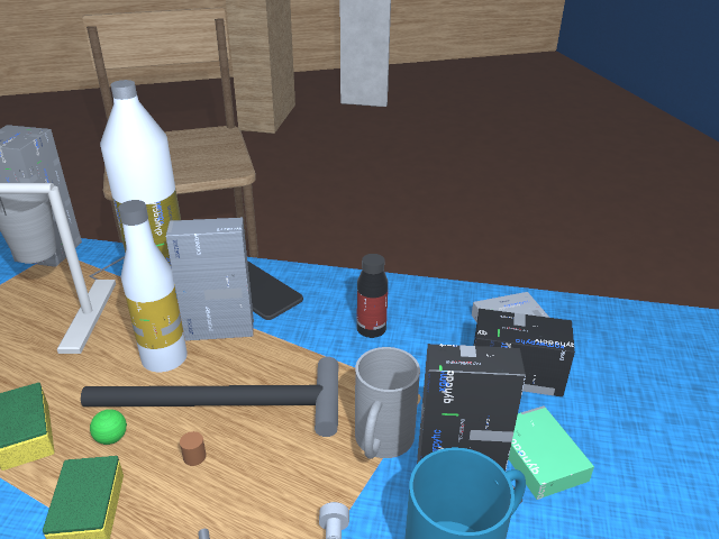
Between the bottle at [372, 297] and the sponge at [84, 499], the greater distance from the camera belongs to the bottle.
From the viewpoint of this photo, the box at [536, 346] is 793 mm away.
The range from the camera to the spot at [43, 174] is 995 mm.
Of the spot at [529, 263] and the mug at [385, 403], the more distant from the viewpoint is the spot at [529, 263].
The distance from the spot at [43, 174] to the spot at [146, 335] is 354 mm.
The actual distance between the bottle at [372, 297] and the box at [536, 346] is close to 222 mm.
In this image, the depth of the spot at [32, 410] is roughly 749 mm.
